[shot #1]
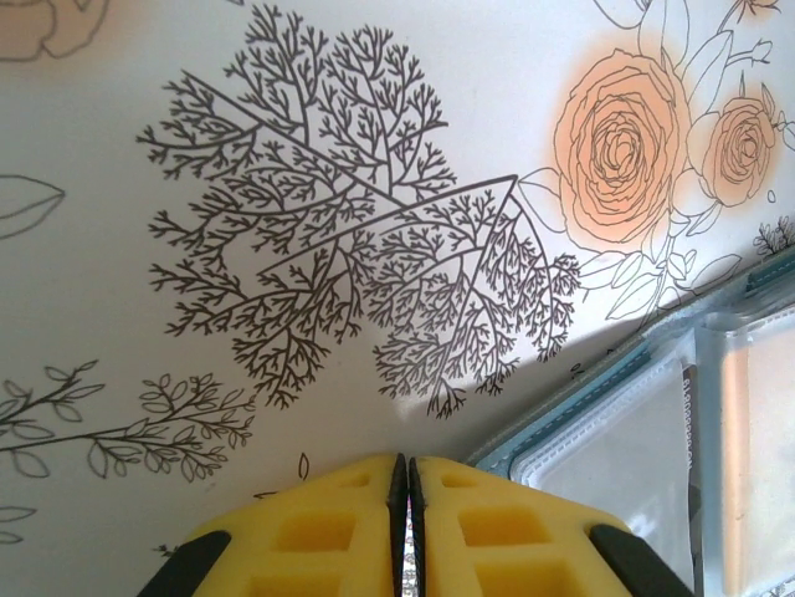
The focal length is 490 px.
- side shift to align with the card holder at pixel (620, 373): right 0.05m
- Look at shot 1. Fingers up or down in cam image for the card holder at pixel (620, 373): up
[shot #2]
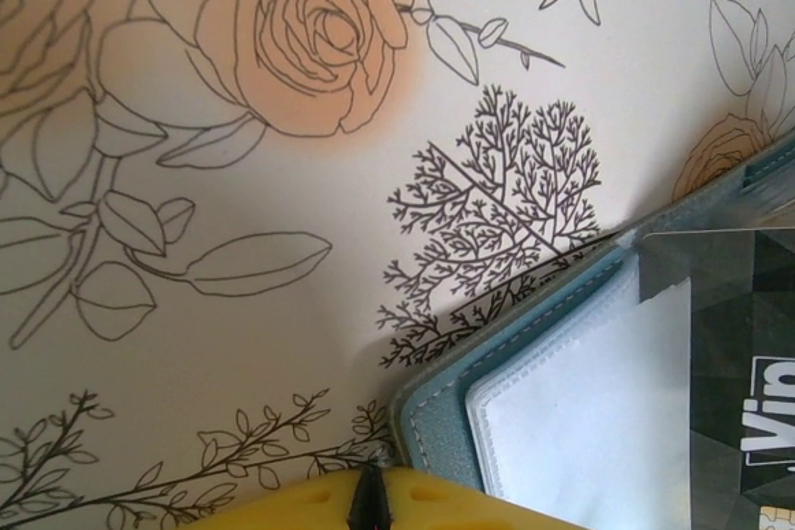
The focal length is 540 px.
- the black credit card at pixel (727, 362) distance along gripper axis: 0.02m
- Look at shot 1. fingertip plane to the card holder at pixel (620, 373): 0.02m
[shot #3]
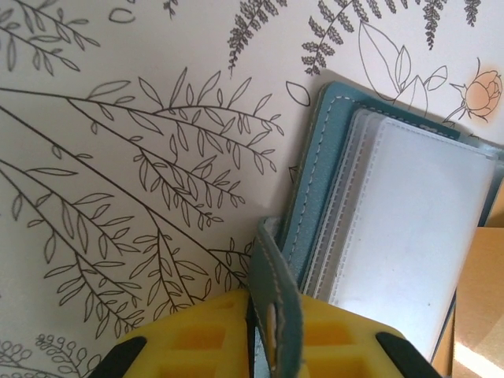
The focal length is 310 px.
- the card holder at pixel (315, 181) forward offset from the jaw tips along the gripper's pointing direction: 0.01m
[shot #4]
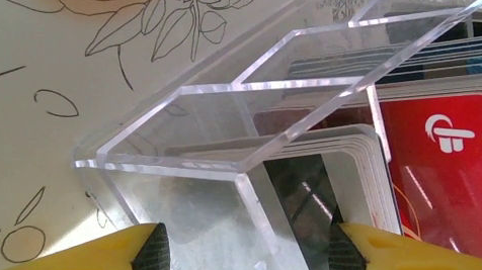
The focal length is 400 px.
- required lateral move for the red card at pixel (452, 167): right
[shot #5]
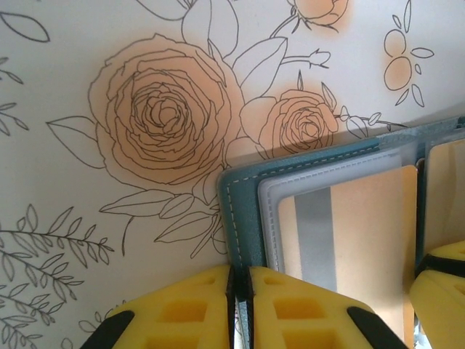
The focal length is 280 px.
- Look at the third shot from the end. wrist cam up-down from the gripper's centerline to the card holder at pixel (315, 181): up 0.04m
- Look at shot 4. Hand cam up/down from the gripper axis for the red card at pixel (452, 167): up
